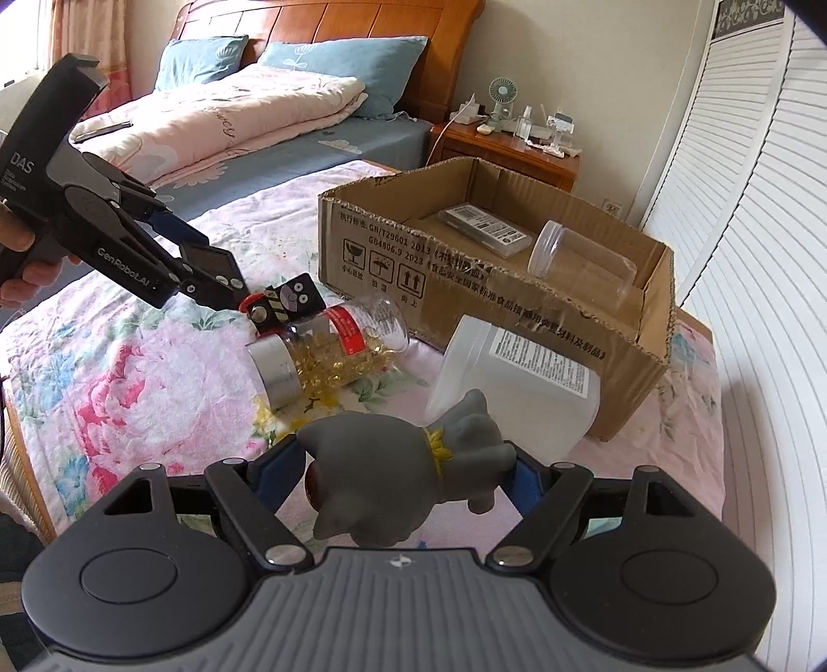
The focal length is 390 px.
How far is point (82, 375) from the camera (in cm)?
20.5
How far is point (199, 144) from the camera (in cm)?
64.4
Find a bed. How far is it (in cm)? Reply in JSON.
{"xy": [129, 372], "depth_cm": 21.6}
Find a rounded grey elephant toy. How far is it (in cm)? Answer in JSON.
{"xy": [398, 466], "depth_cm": 11.2}
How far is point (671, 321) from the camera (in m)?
0.207
